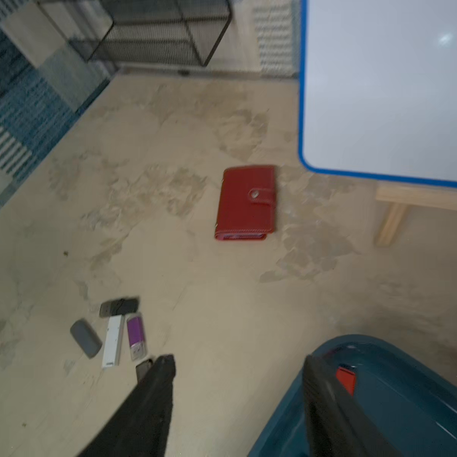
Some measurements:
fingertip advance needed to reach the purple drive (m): 0.16
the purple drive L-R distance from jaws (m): 0.13 left
